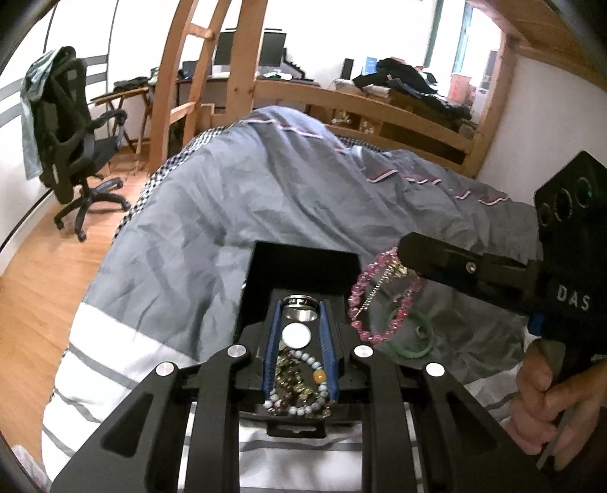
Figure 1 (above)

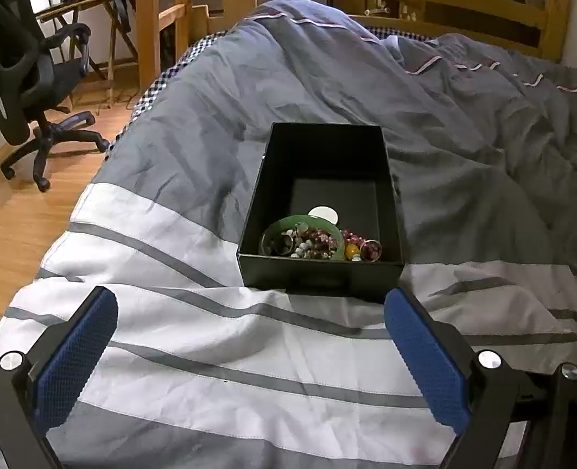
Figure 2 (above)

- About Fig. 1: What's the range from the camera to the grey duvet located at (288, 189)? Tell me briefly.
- About 38 cm.
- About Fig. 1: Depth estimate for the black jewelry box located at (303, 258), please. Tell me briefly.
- About 26 cm.
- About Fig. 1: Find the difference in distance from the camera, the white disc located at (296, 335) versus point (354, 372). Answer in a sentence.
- The white disc located at (296, 335) sits 17 cm further back.
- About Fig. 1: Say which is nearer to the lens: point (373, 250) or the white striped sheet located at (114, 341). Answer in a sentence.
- The white striped sheet located at (114, 341) is closer.
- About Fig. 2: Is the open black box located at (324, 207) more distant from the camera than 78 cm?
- No.
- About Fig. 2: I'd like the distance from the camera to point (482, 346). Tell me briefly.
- 23 cm, roughly.
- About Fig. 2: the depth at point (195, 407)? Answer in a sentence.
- Point (195, 407) sits about 18 cm away.
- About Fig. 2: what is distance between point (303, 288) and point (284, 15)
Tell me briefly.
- Roughly 54 cm.
